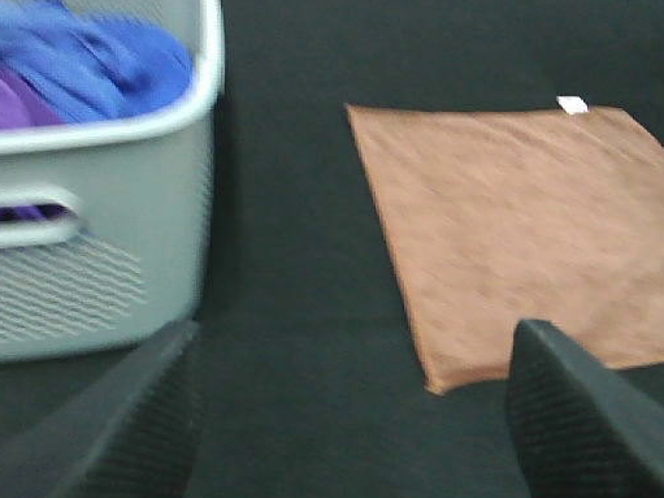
Query: Where's the basket seen at [91, 278] relative to the claw, left or right?
[1] right
[2] left
Result: 2
Query: How much approach distance remains between the fingertips and the basket seen at [91, 278]?
[1] 6.3 in
[2] 32.1 in
[3] 10.8 in
[4] 18.6 in
Result: 1
